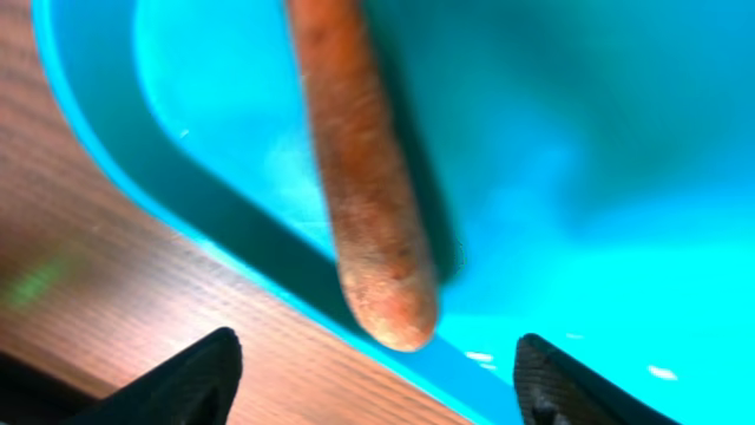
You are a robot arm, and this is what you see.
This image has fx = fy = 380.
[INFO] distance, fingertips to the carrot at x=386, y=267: 2.3 centimeters.
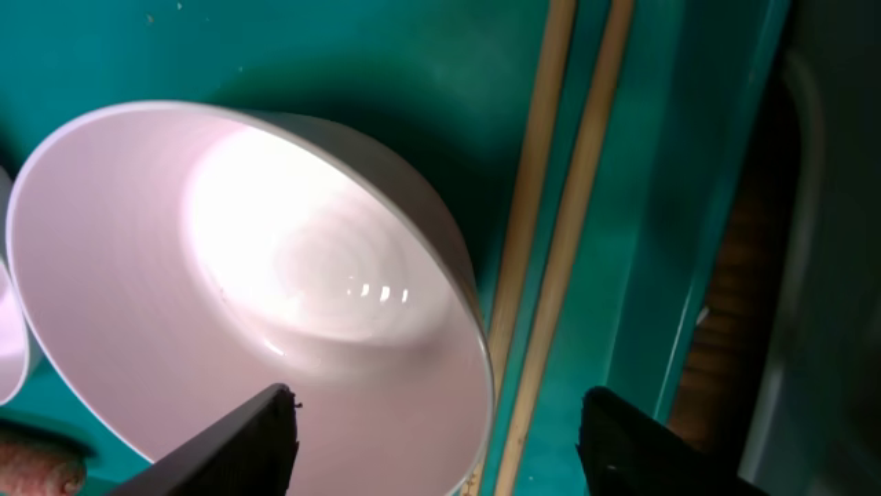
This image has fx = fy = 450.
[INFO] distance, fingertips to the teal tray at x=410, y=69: 8.1 centimeters.
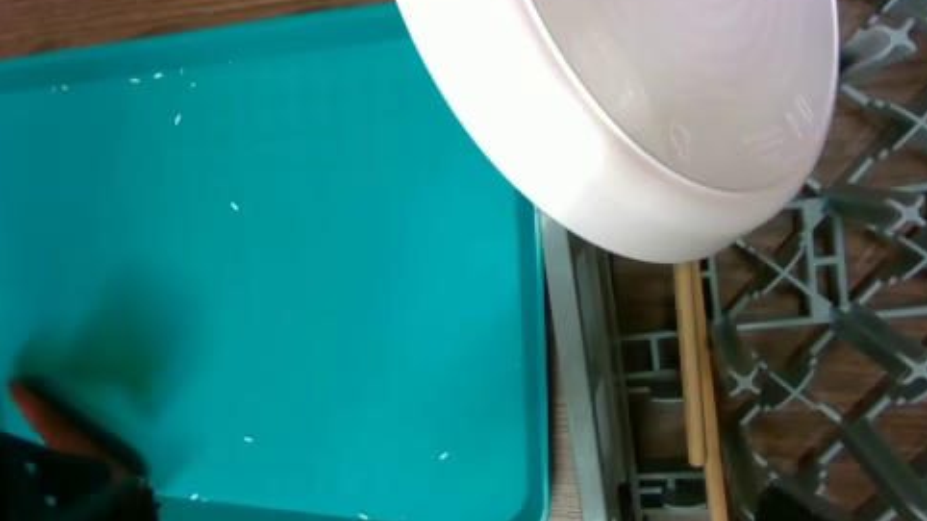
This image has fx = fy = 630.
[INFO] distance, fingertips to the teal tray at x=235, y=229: 30.8 centimeters.
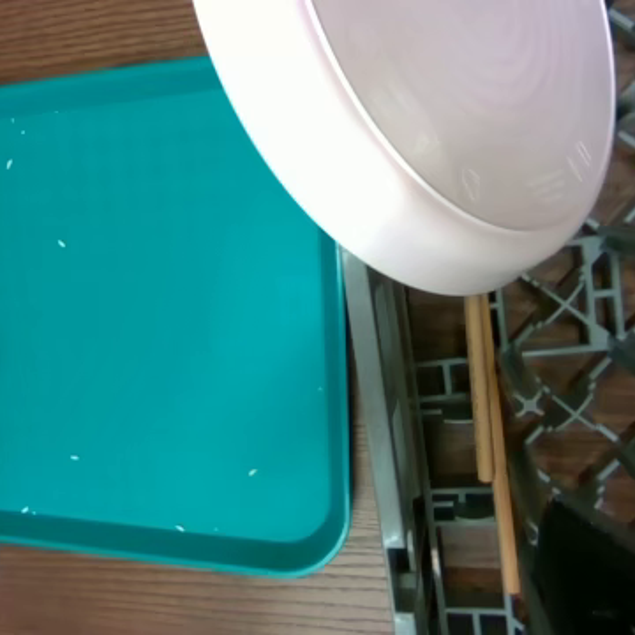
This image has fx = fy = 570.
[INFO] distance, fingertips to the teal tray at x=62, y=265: 30.8 centimeters.
